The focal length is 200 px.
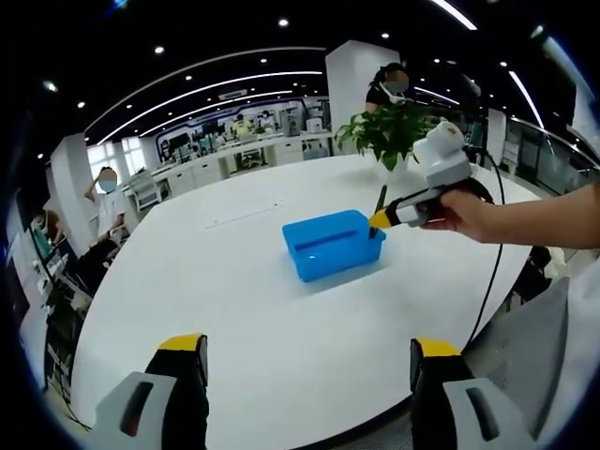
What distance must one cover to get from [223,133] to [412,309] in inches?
200.83

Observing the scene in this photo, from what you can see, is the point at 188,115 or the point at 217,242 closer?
the point at 217,242

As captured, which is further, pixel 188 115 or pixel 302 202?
pixel 188 115

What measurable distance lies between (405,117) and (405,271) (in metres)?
0.53

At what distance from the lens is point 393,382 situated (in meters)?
0.18

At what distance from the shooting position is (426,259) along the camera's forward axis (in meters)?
0.34

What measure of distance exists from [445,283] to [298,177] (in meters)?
0.70

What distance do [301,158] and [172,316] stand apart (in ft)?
8.32

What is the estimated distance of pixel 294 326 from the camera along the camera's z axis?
10.34 inches

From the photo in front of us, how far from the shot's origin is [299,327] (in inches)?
10.27

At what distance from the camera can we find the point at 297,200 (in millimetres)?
619

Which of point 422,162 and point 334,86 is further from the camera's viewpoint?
point 334,86

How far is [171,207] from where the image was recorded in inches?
30.36

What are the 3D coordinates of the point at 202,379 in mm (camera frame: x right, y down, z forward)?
(-53, 68, 69)

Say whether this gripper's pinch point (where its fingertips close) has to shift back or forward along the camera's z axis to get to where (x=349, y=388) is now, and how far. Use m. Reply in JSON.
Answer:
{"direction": "forward", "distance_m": 0.065}

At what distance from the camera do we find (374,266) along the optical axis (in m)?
0.34

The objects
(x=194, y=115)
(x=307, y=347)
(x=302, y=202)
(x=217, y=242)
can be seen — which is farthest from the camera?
(x=194, y=115)

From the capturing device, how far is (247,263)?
0.39 m

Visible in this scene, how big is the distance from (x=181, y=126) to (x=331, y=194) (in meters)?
5.75

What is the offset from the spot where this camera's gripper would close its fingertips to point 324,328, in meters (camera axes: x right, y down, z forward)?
(0.017, 0.063, 0.141)

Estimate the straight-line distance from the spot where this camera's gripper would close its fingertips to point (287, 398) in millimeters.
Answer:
142

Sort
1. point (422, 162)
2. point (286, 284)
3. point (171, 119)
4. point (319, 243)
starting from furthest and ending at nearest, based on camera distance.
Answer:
point (171, 119)
point (319, 243)
point (286, 284)
point (422, 162)

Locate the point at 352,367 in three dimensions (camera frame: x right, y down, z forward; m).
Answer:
(0.052, 0.155, 0.203)

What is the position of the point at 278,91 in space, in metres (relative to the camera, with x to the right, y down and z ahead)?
(-0.797, -3.806, 3.925)

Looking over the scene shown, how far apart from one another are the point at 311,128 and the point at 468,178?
317.6 cm

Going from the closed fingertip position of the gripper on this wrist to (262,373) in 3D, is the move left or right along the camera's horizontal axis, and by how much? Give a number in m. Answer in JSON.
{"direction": "left", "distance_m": 0.063}

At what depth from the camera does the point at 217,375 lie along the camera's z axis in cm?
19.9
